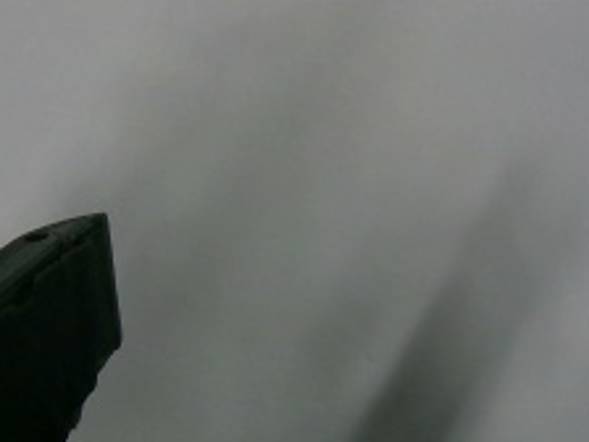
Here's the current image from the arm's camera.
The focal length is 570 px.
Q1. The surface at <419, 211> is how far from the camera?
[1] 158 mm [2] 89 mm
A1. [1] 158 mm

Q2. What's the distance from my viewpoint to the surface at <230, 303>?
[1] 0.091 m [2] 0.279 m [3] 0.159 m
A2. [3] 0.159 m

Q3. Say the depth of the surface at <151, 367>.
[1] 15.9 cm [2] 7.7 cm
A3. [1] 15.9 cm

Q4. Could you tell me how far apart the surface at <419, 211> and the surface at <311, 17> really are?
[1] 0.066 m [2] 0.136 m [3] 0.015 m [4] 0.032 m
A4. [1] 0.066 m

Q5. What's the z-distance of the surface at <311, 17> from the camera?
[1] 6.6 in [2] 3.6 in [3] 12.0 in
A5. [1] 6.6 in

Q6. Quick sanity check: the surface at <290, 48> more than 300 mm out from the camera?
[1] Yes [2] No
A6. [2] No

